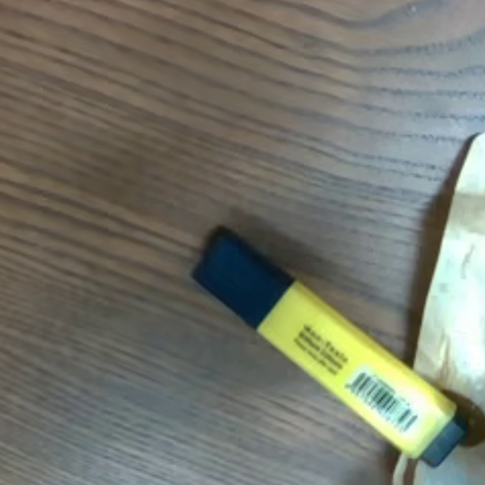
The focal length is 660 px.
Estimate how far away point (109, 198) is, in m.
0.270
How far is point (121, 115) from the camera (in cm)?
26.4
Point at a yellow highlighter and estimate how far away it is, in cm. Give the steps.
Position in the image: (394, 400)
Edge pixels: (205, 253), (453, 446)
Size in pixels = sqrt((453 - 205)^2 + (446 - 253)^2) = 314 px
Physical size ≈ 11.6 cm
Depth = focal length * physical size / size in pixels = 660 * 11.6 / 314 = 24.4 cm
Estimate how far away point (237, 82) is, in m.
0.259
